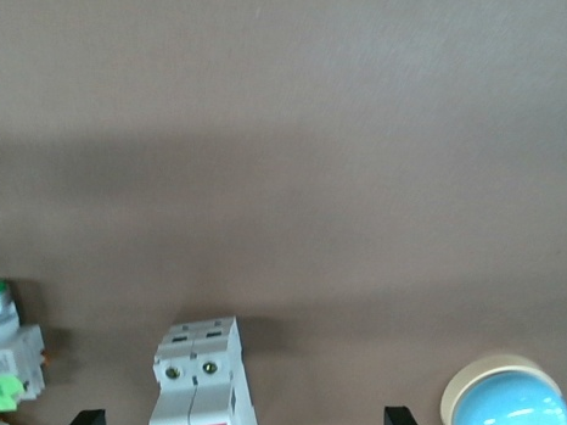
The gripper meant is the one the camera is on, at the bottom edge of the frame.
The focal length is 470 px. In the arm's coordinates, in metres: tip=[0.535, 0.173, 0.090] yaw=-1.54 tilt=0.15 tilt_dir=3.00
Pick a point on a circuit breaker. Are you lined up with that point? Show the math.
Circuit breaker: at (200, 412)
Going straight down, the gripper lands at: (259, 308)
Gap right in the image ≈ -0.023 m
Gap up in the image ≈ -0.022 m
Image right, in the arm's axes = (cos(yaw), sin(yaw)) = (cos(-1.54), sin(-1.54)) = (0.031, -1.000)
Image up, in the arm's axes = (-sin(yaw), cos(yaw)) = (1.000, 0.031)
Move = gap right · image right + gap up · image up = -0.023 · (0.031, -1.000) + (-0.022) · (1.000, 0.031) = (-0.023, 0.022) m
Target = tip + move = (0.535, 0.173) + (-0.023, 0.022) = (0.512, 0.195) m
Length of the move = √((-0.023)² + 0.022²) = 0.032 m
Lined up (within 0.02 m)? 0.032 ≥ 0.02, so no
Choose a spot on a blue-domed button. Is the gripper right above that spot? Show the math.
Blue-domed button: at (505, 414)
Going straight down, the gripper lands at: (259, 308)
Gap right in the image ≈ 0.127 m
Gap up in the image ≈ -0.047 m
Image right, in the arm's axes = (cos(yaw), sin(yaw)) = (cos(-1.54), sin(-1.54)) = (0.031, -1.000)
Image up, in the arm's axes = (-sin(yaw), cos(yaw)) = (1.000, 0.031)
Move = gap right · image right + gap up · image up = 0.127 · (0.031, -1.000) + (-0.047) · (1.000, 0.031) = (-0.043, -0.128) m
Target = tip + move = (0.535, 0.173) + (-0.043, -0.128) = (0.492, 0.045) m
Length of the move = √((-0.043)² + (-0.128)²) = 0.135 m
Lined up (within 0.02 m)? 0.135 ≥ 0.02, so no
